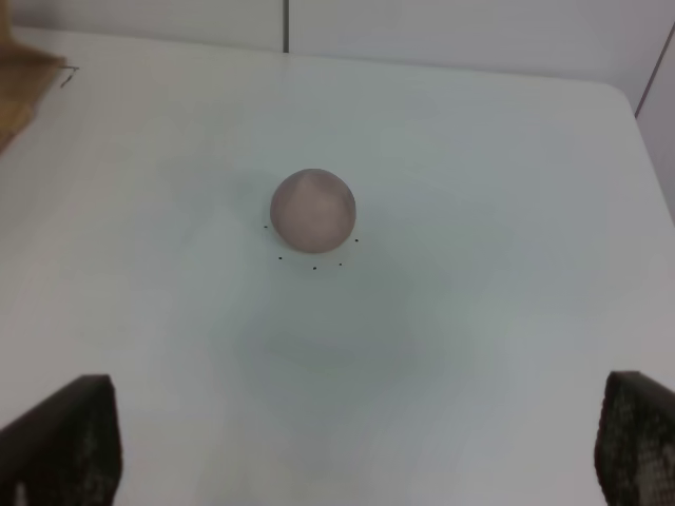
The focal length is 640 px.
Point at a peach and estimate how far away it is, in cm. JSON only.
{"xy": [313, 211], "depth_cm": 47.5}
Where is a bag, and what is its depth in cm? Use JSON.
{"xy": [21, 89], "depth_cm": 59.8}
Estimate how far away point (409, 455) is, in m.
0.407
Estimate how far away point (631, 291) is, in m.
0.509
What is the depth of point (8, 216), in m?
0.529
